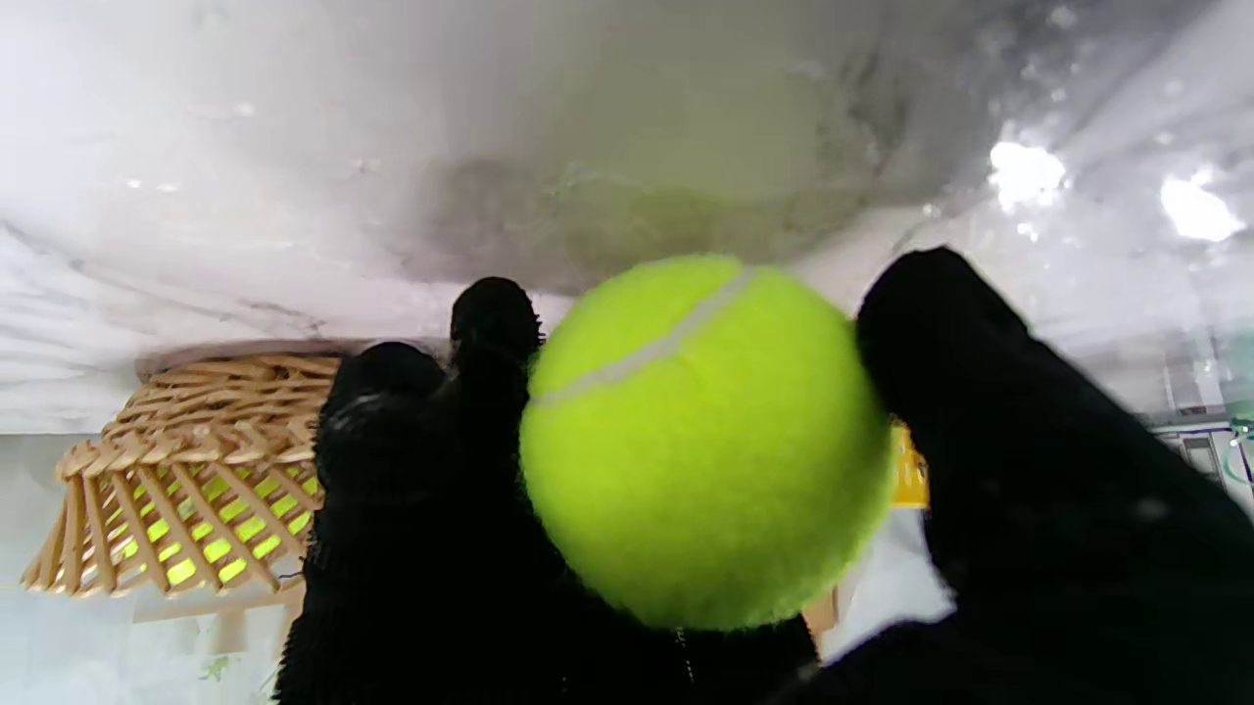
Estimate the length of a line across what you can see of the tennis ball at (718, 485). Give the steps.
Physical size ≈ 6.1 cm
Opposite edges: (636, 267), (770, 622)
Size in the image = √((770 − 636)² + (622 − 267)²) = 379 px
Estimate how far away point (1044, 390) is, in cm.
6.3
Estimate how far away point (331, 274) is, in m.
0.119
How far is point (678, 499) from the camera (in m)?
0.077
